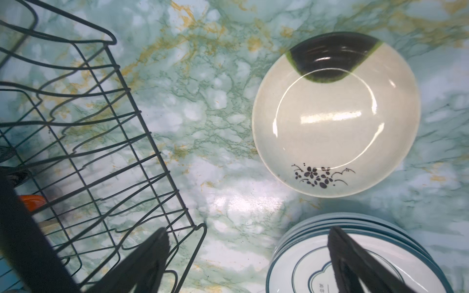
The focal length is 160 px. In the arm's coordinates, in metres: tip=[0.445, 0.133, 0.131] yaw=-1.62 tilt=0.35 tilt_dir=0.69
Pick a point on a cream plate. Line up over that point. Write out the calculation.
Cream plate: at (335, 114)
Spot straight below the gripper: (265, 171)
Gap right in the image ≈ 0.069 m
Gap up in the image ≈ 0.060 m
Image right, in the arm's axes = (cos(yaw), sin(yaw)) = (cos(-1.62), sin(-1.62)) = (-0.049, -0.999)
Image up, in the arm's axes = (-sin(yaw), cos(yaw)) = (0.999, -0.049)
Move = gap right * image right + gap up * image up = 0.069 * (-0.049, -0.999) + 0.060 * (0.999, -0.049) = (0.057, -0.072) m
Target = tip + move = (0.445, 0.133) + (0.057, -0.072) = (0.502, 0.061) m
Distance to move = sqrt(0.057^2 + (-0.072)^2) = 0.092 m
Lined up to begin with (within 0.02 m)? 0.092 >= 0.02, so no
